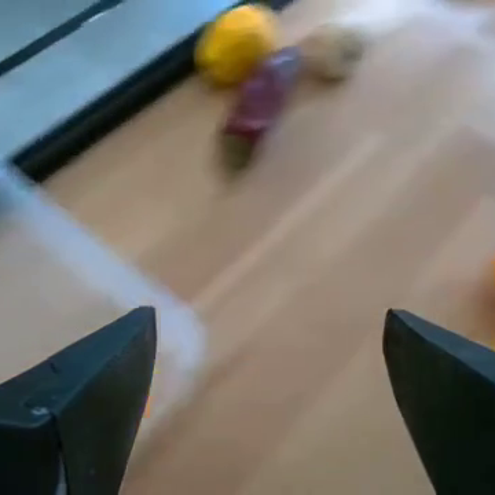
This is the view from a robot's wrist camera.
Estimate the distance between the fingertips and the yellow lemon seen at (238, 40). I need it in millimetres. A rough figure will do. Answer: 291 millimetres.
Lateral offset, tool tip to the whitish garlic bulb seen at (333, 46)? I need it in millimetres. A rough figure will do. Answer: 78 millimetres to the right.
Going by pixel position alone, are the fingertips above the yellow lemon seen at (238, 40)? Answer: No.
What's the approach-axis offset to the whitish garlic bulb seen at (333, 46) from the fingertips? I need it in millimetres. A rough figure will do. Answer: 287 millimetres.
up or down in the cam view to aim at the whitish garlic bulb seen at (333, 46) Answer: Up.
